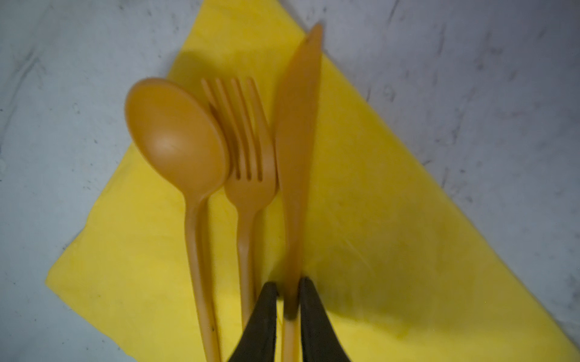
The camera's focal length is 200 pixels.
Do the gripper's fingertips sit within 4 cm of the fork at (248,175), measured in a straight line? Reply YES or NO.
NO.

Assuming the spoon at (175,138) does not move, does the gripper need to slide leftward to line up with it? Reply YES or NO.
YES.

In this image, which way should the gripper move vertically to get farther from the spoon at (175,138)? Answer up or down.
Down.

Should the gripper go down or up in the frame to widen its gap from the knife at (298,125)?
Down.

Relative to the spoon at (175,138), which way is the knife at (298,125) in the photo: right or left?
Right.

